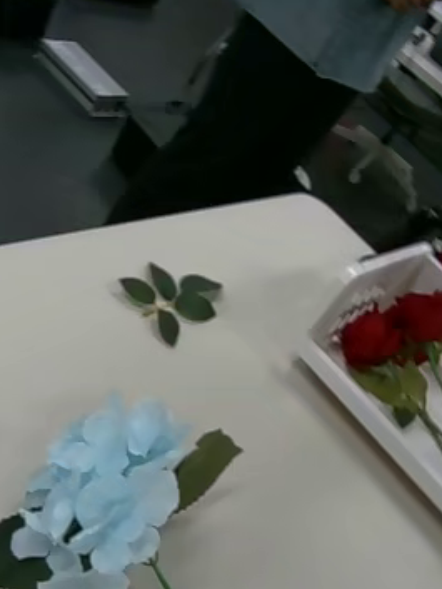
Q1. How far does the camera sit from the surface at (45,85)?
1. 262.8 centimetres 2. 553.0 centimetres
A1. 1. 262.8 centimetres

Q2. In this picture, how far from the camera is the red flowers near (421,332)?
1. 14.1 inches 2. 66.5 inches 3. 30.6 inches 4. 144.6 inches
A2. 3. 30.6 inches

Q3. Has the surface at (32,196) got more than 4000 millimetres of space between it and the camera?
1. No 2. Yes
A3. 1. No

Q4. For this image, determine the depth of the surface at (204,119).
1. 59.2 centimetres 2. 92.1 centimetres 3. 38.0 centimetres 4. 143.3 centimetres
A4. 4. 143.3 centimetres

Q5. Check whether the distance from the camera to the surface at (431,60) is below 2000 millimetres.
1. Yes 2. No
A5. 2. No

